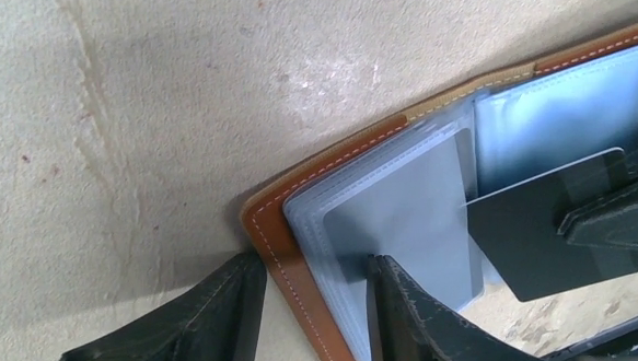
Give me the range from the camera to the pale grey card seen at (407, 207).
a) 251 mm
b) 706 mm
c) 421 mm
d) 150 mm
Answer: d
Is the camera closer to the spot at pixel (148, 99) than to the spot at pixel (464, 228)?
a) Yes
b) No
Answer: a
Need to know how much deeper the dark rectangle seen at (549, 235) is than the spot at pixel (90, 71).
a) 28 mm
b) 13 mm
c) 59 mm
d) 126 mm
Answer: c
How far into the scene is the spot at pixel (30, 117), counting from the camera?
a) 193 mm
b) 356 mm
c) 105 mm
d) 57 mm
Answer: c
